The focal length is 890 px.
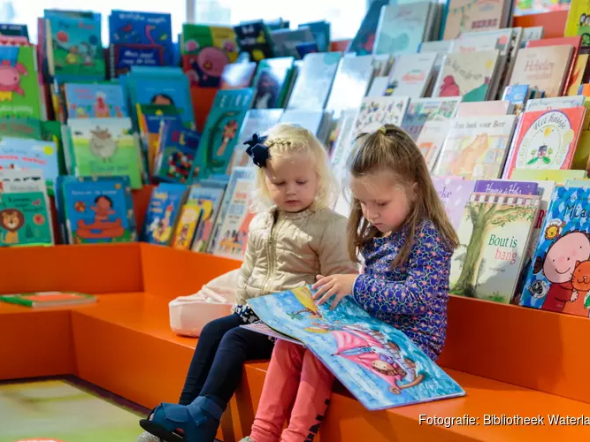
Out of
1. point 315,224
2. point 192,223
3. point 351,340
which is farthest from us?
point 192,223

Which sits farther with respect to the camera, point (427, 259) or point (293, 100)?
point (293, 100)

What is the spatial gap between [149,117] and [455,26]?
1912 mm

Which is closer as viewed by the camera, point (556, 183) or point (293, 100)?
point (556, 183)

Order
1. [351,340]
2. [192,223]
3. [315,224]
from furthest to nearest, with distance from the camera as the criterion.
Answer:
[192,223]
[315,224]
[351,340]

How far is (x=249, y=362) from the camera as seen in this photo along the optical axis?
9.76 ft

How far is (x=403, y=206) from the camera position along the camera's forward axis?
8.90 feet

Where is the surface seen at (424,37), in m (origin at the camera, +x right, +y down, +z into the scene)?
(0.62, -0.88, 4.25)

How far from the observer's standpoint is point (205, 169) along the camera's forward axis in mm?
4992

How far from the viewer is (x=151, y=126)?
16.9 feet

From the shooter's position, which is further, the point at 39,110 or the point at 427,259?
the point at 39,110

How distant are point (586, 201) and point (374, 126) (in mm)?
1251

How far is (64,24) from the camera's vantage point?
5.21 meters

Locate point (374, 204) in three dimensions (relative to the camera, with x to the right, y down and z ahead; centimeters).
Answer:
(24, -5, 270)

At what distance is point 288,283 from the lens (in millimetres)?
3060

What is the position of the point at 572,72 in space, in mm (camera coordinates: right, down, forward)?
(1073, -576, 3428)

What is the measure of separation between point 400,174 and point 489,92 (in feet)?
3.85

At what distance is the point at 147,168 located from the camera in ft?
16.8

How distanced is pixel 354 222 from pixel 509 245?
53cm

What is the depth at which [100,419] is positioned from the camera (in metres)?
3.38

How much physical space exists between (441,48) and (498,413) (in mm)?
2114

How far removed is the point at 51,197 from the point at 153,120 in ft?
2.58

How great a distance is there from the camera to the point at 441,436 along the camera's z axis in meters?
2.29
